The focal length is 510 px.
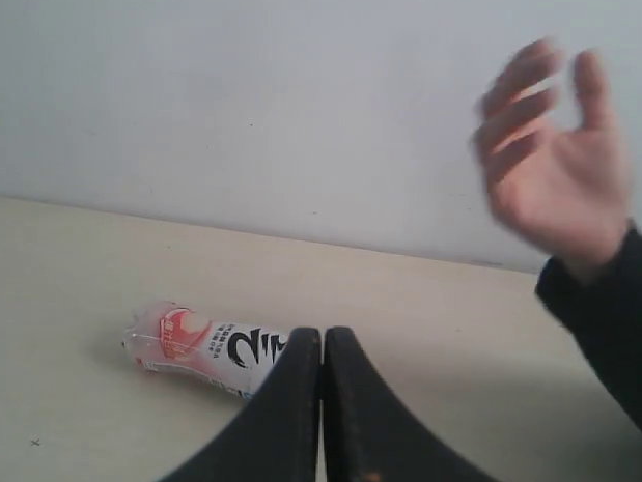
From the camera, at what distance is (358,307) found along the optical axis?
2.006 ft

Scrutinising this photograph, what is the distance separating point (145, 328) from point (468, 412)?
32.3 cm

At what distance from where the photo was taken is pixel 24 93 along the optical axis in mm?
682

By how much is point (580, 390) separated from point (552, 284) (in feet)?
0.730

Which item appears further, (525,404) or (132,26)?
(132,26)

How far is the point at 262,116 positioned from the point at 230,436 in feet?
1.935

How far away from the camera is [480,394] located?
0.511m

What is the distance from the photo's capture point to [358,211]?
2.268ft

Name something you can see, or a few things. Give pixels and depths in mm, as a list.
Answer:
- bottle (201, 347): 484 mm

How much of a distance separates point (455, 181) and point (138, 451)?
450mm

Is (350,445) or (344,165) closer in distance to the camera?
(350,445)

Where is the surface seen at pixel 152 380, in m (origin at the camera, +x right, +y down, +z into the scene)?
(-0.165, 0.137, 0.509)

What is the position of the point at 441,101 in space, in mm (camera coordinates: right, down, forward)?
(135, -158, 572)

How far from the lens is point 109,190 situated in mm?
755

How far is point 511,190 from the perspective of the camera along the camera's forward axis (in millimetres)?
307

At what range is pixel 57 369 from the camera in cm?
51.7

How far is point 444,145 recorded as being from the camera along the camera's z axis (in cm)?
60.6

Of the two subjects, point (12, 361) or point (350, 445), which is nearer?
point (350, 445)
